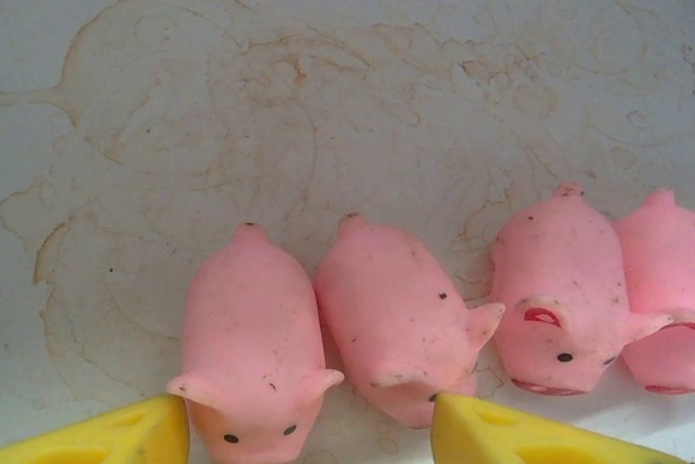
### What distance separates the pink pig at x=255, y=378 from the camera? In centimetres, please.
Somewhere near 8.7 cm.

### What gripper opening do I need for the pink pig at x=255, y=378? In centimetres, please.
The pink pig at x=255, y=378: about 3.7 cm.

